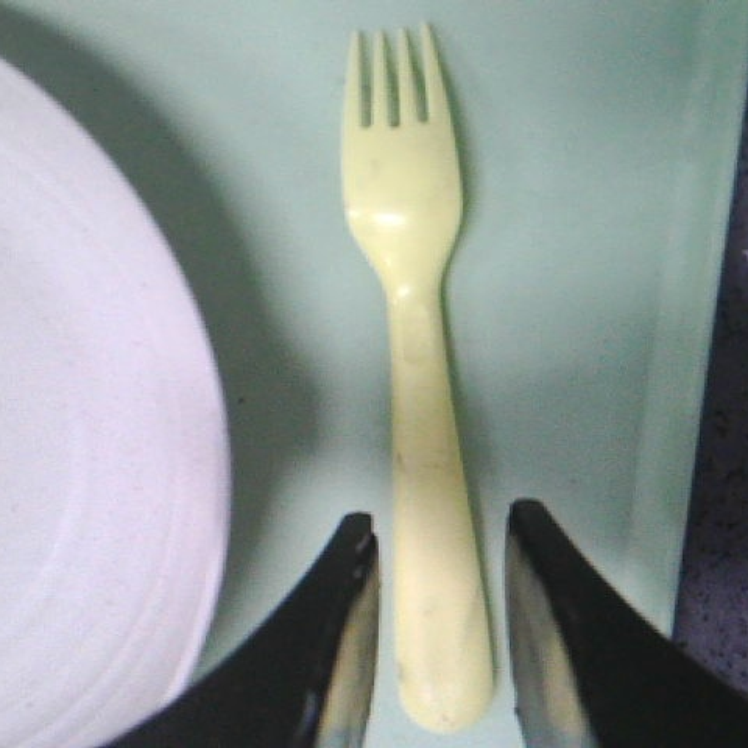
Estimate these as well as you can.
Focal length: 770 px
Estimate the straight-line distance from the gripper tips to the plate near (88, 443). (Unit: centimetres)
Looks like 10.4 centimetres.
